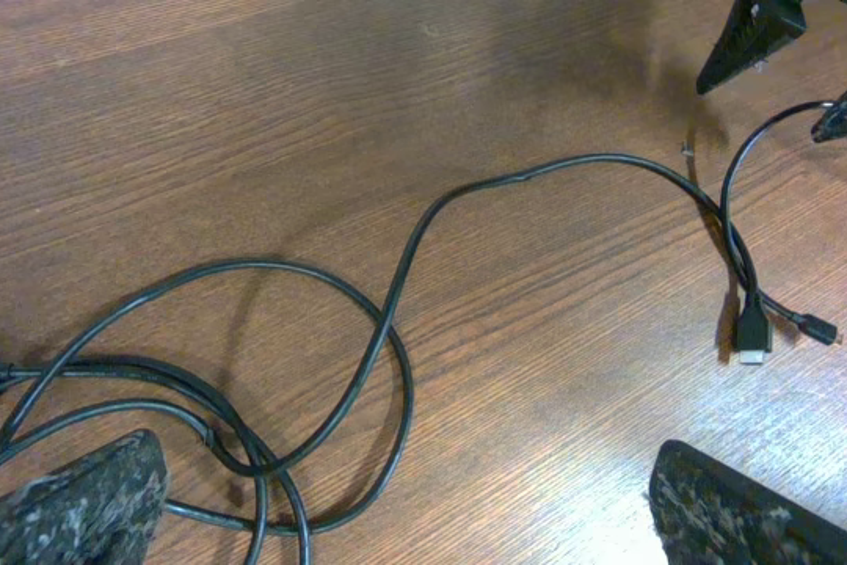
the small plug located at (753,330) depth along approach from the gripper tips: 225 millimeters.
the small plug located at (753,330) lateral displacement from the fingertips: Right: 228 millimeters.
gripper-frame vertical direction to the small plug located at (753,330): Down.
